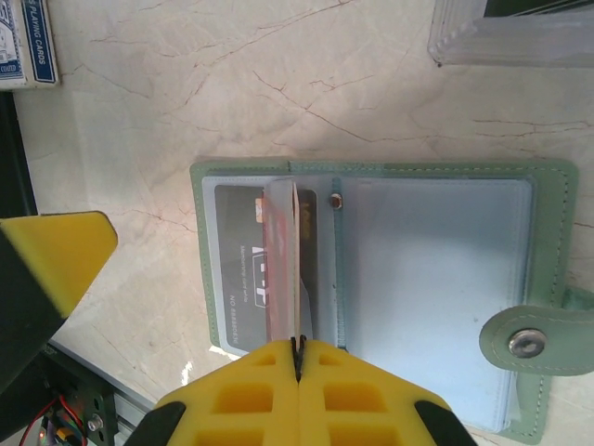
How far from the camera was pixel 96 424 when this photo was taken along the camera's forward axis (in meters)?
0.309

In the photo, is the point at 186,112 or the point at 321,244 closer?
the point at 321,244

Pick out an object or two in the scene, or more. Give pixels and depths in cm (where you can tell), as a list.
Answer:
- small blue card box (28, 42): 21.2 cm
- dark grey credit card (243, 269): 18.6 cm
- red credit card (281, 255)
- clear plastic tray (510, 37)

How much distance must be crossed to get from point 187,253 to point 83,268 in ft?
0.274

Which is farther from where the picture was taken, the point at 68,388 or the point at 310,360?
the point at 68,388

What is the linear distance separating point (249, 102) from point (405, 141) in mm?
72

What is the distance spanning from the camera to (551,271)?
0.388 ft

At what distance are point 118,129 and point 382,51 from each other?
0.160 m

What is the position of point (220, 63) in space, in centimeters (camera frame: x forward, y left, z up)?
(16.6, 3.3, 7.4)

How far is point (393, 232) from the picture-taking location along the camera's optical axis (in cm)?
14.1

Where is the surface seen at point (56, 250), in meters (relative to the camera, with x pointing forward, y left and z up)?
(0.121, 0.079, -0.009)

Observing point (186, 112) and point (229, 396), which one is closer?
point (229, 396)

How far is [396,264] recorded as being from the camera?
5.62 inches

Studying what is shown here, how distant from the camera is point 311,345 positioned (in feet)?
0.280

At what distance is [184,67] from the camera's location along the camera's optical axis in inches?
7.00

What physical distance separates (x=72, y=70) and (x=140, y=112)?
6.5cm

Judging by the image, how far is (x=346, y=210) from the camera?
5.85 inches

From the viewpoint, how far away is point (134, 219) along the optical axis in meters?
0.229
